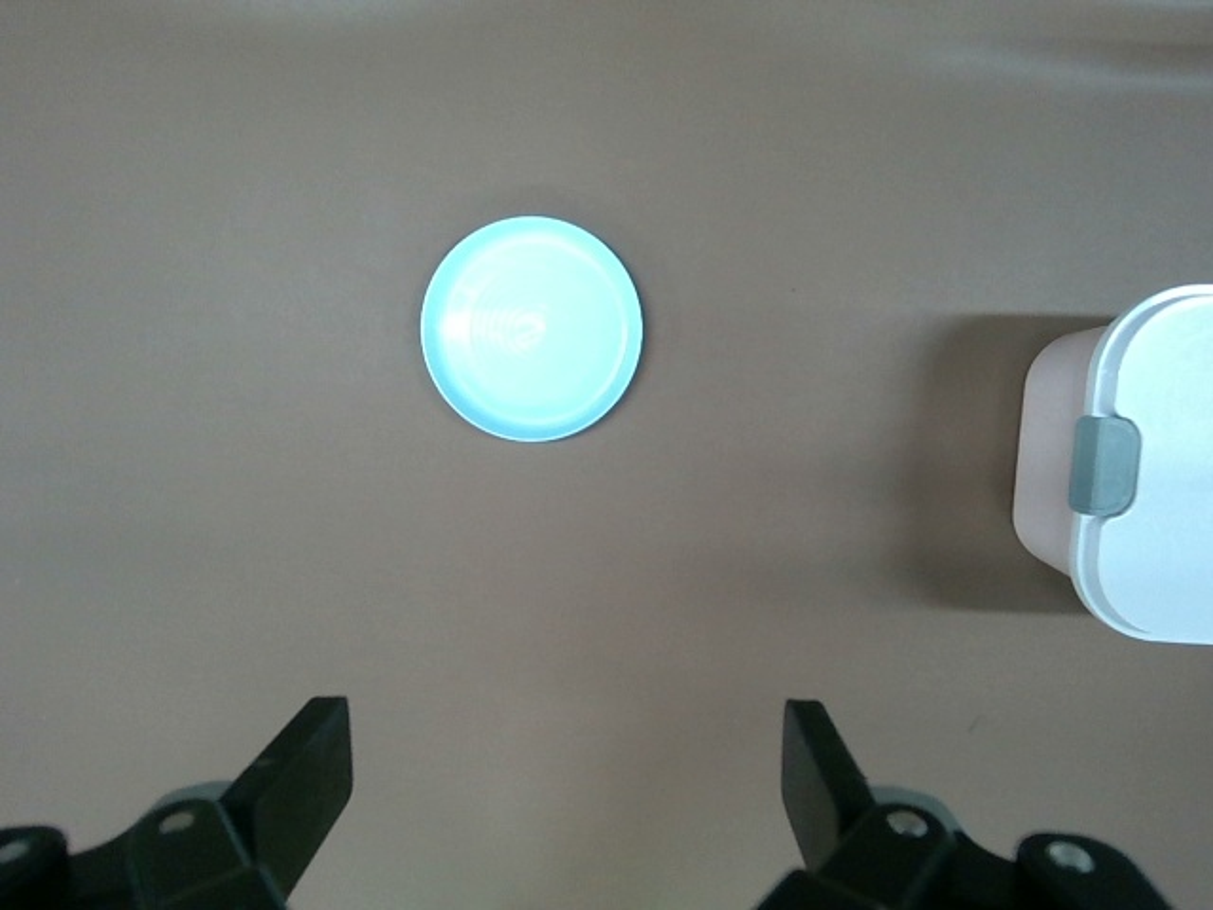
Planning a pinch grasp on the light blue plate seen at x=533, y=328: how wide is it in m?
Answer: My estimate is 0.188 meters.
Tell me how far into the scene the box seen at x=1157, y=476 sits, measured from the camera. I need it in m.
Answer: Its depth is about 0.476 meters.
